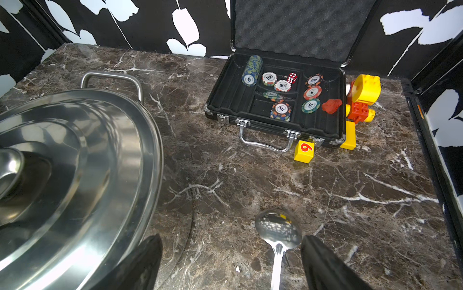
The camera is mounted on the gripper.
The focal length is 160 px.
Question: Verify: width of the yellow numbered cube > 0.05 m? Write 1 for yes and 0 for no.
Answer: 0

Question: I want to know how far the yellow numbered cube is from the camera. Roughly is fine. Reply in plain English.
Answer: From the viewpoint of this photo, the yellow numbered cube is 0.30 m away.

